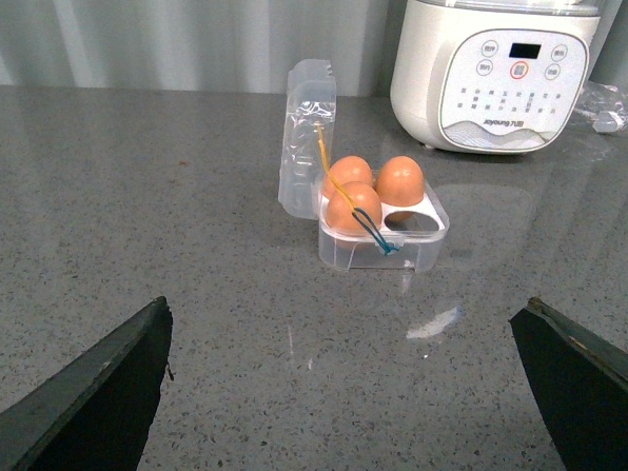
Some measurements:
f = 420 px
To bring the tool in line with the egg at [351, 168], nudge it right.
From the viewpoint of this photo, the egg at [351, 168] is 34.1 centimeters away.
